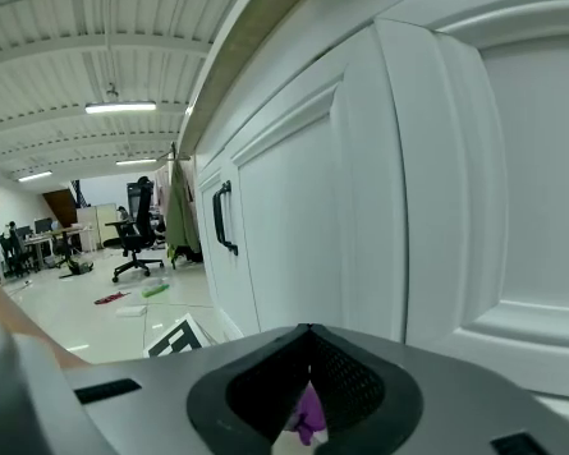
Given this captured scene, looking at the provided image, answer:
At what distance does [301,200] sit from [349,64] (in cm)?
11.4

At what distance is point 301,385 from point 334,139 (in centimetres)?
15.8

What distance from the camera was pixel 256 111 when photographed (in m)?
0.22

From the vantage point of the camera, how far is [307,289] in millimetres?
184

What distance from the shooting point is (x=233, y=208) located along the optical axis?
1.033 ft

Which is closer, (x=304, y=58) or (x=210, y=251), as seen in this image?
(x=304, y=58)

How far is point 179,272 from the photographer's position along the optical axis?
6.615 ft

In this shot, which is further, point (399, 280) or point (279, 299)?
point (279, 299)

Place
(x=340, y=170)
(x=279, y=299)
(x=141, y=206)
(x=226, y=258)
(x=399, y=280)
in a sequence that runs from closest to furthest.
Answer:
(x=399, y=280)
(x=340, y=170)
(x=279, y=299)
(x=226, y=258)
(x=141, y=206)

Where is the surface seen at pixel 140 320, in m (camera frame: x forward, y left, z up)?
(0.997, 0.901, -0.556)

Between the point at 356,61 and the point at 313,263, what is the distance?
6.31 inches

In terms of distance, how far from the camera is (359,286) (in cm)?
12.2

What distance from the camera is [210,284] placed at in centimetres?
59.8

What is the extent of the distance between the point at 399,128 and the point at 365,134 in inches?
0.88

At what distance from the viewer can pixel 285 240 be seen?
8.06 inches

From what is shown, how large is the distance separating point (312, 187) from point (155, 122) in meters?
5.17

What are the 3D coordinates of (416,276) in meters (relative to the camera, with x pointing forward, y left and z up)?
(0.089, -0.071, -0.027)

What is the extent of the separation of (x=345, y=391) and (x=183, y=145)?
0.63 metres

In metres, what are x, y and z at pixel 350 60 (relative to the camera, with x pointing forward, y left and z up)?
(0.101, -0.041, 0.113)

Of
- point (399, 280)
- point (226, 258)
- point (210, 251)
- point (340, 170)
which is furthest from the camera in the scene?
point (210, 251)

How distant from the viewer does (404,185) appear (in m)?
0.09

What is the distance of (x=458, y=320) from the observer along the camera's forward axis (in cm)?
7.0

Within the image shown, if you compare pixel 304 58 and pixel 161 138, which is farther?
pixel 161 138
